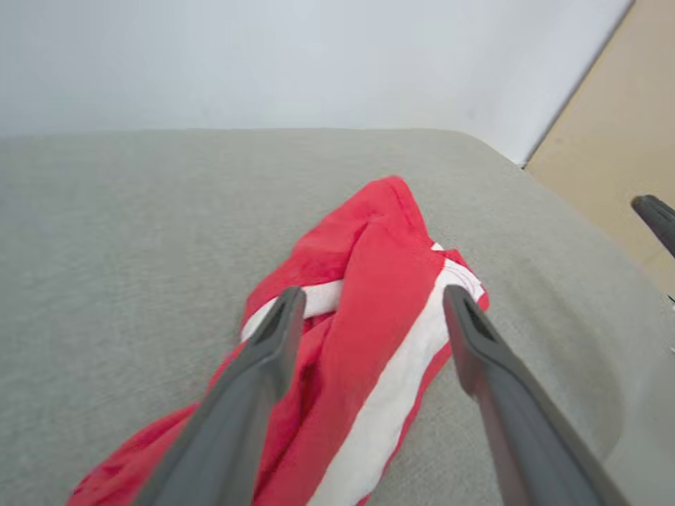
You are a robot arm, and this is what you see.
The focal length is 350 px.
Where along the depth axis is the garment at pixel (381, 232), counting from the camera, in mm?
259 millimetres
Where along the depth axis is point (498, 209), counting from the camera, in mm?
451 millimetres
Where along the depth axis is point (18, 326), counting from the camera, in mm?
189 millimetres
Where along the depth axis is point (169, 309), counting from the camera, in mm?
217 millimetres
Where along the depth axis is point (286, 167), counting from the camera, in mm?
382 millimetres
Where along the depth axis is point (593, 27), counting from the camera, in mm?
1053 millimetres
